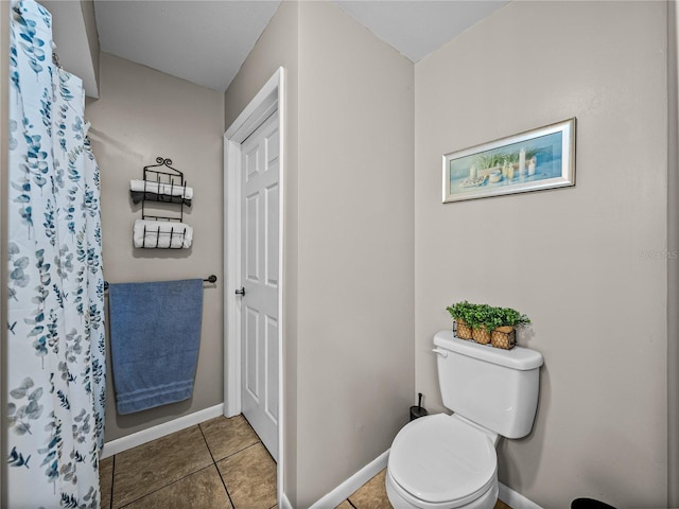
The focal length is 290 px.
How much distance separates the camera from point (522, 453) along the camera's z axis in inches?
50.8

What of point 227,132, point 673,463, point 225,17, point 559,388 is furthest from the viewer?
point 227,132

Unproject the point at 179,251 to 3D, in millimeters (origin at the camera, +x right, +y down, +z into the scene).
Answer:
(-1057, -18, 1893)

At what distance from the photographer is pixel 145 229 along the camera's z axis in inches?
66.0

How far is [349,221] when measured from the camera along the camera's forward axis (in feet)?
4.61

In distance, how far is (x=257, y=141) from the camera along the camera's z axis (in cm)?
182

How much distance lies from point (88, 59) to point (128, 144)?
18.7 inches

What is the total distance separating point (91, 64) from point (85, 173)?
1.87ft

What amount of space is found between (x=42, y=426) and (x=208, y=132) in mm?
1865

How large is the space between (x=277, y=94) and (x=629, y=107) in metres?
1.43

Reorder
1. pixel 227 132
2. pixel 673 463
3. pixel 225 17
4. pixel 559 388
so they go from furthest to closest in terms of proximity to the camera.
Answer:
pixel 227 132 > pixel 225 17 > pixel 559 388 > pixel 673 463

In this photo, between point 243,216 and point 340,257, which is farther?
point 243,216

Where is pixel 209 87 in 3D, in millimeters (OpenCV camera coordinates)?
(-917, -1179, 2018)

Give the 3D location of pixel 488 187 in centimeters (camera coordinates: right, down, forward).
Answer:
(72, -33, 138)

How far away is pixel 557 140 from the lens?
1.17 meters

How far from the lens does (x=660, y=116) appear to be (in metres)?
0.96

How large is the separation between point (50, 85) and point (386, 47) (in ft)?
4.87

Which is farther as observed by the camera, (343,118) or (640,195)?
(343,118)

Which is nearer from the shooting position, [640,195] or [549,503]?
[640,195]

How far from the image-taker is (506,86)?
4.37 ft

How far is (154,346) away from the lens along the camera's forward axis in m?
1.76

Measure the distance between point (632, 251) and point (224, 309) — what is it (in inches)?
85.7

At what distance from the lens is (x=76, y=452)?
97 centimetres
